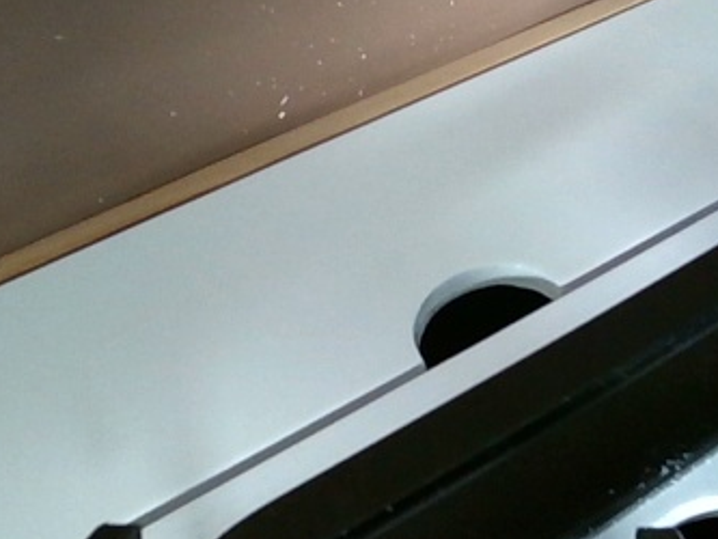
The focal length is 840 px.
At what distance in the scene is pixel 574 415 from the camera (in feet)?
0.528

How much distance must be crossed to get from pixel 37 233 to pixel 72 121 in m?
0.039

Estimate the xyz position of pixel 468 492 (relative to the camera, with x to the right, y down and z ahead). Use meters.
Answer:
(0.021, 0.041, 0.156)

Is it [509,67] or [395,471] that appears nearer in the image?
[395,471]

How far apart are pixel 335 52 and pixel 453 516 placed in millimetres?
171

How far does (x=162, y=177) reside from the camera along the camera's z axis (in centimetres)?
27.7

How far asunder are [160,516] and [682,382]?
0.414ft

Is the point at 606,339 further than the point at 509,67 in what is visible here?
No

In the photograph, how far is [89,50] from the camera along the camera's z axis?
0.242m

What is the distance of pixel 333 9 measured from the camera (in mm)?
267

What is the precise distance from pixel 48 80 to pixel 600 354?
0.559 feet

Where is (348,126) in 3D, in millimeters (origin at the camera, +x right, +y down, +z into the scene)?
(-3, -50, 289)

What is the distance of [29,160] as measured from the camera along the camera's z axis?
0.253m

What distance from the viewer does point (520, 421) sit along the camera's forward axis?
15.9cm

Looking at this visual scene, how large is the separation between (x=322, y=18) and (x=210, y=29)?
0.037 metres

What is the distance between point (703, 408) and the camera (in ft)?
0.574

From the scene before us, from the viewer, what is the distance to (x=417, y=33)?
0.287 meters

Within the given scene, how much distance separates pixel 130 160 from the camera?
267 mm

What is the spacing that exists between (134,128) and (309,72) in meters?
0.059

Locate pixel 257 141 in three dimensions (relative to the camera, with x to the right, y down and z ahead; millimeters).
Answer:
(-34, -43, 285)
